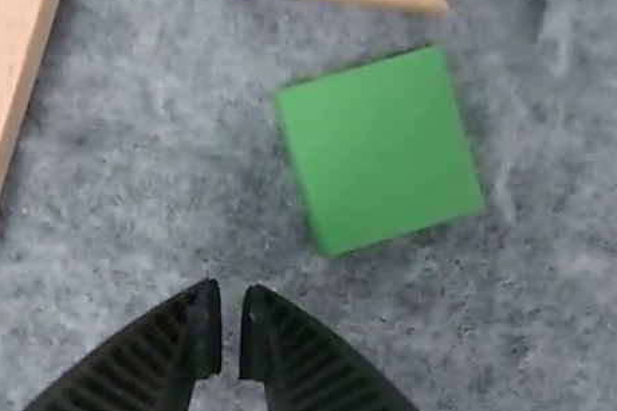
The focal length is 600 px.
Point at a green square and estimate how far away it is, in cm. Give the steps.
Location: (380, 152)
Edge pixels: (356, 69), (403, 233)
Size in the image = √((403 − 356)² + (233 − 69)²) = 171 px
Real size ≈ 3.5 cm
Distance from the camera = focal length × real size ÷ size in the image = 600 × 3.5 ÷ 171 = 12.3 cm
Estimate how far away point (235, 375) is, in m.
0.133
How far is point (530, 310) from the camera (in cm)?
13.8
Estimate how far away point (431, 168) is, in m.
0.124
